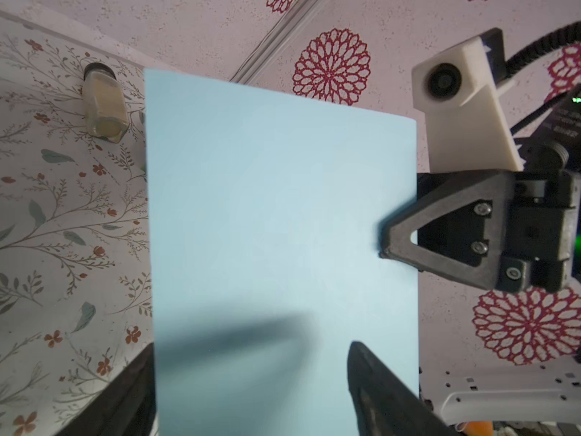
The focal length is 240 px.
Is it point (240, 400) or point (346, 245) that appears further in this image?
point (346, 245)

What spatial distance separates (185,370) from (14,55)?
0.438m

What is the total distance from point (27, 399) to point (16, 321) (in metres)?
0.057

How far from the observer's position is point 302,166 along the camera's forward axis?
0.337 ft

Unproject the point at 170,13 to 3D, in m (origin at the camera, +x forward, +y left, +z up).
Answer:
(0.459, 0.244, 0.388)

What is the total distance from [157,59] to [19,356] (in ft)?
1.917

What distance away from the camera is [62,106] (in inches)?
11.19

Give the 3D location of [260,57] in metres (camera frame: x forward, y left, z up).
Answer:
(0.711, 0.094, 0.443)

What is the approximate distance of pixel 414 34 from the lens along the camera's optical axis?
0.611 metres

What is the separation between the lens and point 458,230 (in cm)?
16.5

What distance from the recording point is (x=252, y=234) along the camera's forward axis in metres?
0.090

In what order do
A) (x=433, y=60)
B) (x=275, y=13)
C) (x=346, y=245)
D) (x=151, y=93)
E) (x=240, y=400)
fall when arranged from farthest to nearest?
1. (x=275, y=13)
2. (x=433, y=60)
3. (x=346, y=245)
4. (x=240, y=400)
5. (x=151, y=93)

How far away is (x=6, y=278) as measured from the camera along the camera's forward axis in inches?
6.85

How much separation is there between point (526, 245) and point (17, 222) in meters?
0.396

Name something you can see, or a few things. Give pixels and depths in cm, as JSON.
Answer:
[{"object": "sheet", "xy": [281, 211], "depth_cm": 9.8}]

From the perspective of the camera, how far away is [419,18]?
602 millimetres

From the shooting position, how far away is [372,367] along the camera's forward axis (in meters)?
0.081

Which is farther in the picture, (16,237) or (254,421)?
(16,237)
